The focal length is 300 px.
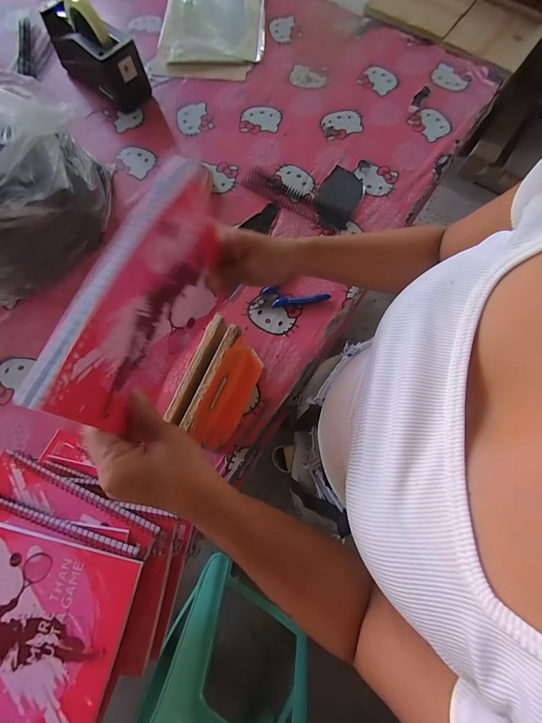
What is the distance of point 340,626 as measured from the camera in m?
0.253

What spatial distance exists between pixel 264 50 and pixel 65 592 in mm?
959

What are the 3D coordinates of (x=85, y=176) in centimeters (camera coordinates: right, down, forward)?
(-29.9, -29.8, 47.6)

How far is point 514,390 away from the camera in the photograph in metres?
0.149

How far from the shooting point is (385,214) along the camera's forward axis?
0.520 meters

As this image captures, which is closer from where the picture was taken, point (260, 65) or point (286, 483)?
point (260, 65)

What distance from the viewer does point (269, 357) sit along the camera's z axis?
0.465 metres

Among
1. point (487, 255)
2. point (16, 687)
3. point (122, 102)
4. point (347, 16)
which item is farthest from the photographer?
point (347, 16)

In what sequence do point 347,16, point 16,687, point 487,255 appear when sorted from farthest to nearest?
point 347,16 → point 16,687 → point 487,255

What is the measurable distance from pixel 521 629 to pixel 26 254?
640 mm

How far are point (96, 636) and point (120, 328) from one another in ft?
0.971

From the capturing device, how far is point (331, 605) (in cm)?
25.2

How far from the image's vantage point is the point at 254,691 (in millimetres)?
1081

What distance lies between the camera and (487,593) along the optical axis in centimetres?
13.1

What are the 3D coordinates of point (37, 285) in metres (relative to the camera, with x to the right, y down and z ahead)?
(-0.378, -0.124, 0.485)

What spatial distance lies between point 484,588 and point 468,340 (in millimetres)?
119

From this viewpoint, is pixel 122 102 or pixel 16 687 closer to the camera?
pixel 16 687

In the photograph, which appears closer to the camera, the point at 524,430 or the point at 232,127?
the point at 524,430

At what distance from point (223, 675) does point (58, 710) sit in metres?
1.136

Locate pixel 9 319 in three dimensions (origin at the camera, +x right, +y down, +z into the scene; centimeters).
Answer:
(-42.1, -6.9, 48.5)

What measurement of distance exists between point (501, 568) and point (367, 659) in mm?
176

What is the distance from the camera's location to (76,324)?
0.169 m

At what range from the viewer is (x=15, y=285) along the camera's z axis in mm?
472
